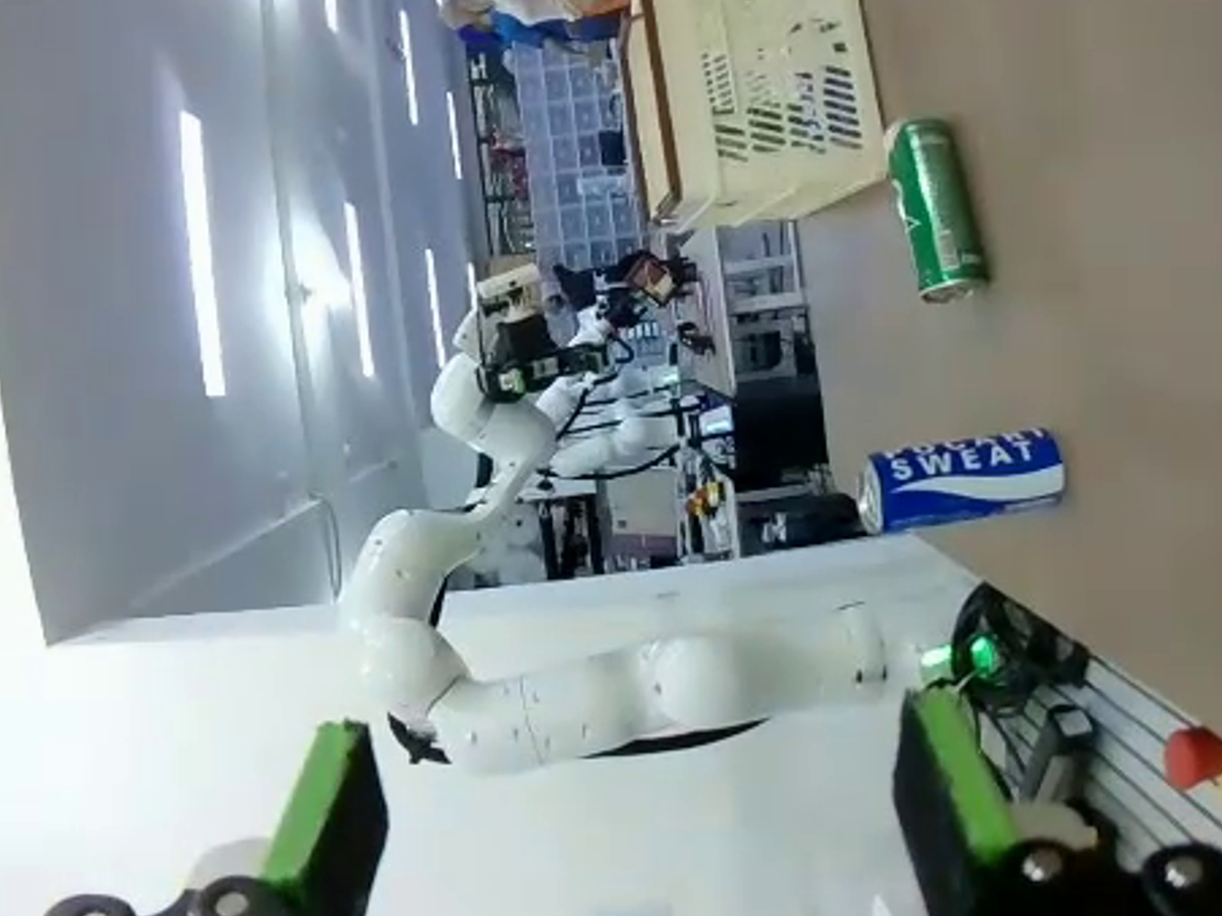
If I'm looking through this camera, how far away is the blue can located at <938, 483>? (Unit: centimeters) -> The blue can located at <938, 483> is at a depth of 56.0 cm.
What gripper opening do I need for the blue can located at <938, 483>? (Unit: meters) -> Edge to edge, the blue can located at <938, 483> spans 0.046 m.
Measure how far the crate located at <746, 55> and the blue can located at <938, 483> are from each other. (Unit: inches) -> The segment joining the crate located at <746, 55> and the blue can located at <938, 483> has a length of 17.3 in.
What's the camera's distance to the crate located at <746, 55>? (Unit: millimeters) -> From the lens, the crate located at <746, 55> is about 809 mm away.
